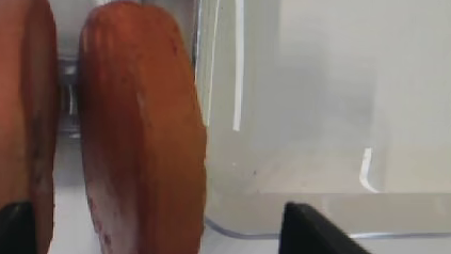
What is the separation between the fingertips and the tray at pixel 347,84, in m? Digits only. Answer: 0.145
